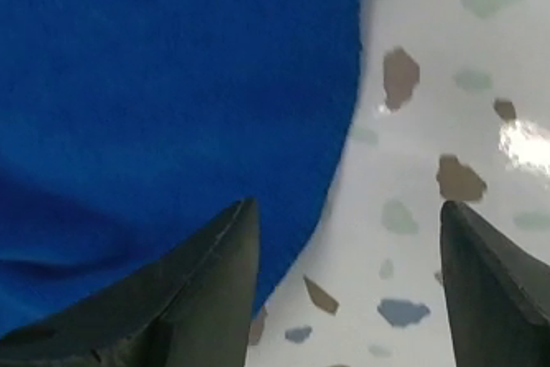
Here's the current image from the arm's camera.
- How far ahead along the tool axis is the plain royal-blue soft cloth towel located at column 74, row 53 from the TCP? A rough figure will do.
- about 3 inches
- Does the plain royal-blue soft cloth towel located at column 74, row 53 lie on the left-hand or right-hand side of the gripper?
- left
